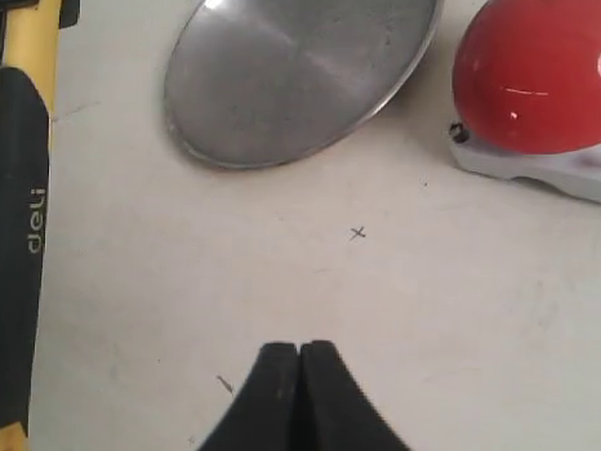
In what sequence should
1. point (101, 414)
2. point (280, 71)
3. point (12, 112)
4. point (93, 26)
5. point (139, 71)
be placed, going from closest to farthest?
point (12, 112) → point (101, 414) → point (280, 71) → point (139, 71) → point (93, 26)

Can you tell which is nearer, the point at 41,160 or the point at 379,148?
the point at 41,160

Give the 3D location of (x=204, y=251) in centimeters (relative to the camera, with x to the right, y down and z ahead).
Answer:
(-5.8, 1.6, 38.5)

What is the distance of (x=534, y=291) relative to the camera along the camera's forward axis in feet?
0.913

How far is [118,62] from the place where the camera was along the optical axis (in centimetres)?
53.2

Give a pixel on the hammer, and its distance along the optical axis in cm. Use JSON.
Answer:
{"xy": [12, 239], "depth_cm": 22.0}

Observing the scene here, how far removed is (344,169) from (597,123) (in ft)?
0.467

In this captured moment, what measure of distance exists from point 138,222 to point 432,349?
226 millimetres

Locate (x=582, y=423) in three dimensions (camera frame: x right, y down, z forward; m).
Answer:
(0.108, 0.076, 0.249)

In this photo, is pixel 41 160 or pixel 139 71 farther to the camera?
pixel 139 71

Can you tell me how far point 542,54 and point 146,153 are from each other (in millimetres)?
290

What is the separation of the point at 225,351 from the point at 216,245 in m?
0.067

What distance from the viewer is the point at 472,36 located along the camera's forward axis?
0.910 ft

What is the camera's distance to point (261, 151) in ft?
1.276

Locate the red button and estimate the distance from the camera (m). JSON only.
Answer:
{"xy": [571, 57], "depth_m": 0.247}

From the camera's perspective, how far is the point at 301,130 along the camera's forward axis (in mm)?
383

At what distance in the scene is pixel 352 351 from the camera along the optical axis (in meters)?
0.309

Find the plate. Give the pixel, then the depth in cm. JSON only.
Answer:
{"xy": [307, 44], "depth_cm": 41.8}

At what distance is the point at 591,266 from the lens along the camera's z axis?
10.67 inches

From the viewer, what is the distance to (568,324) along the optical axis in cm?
26.6
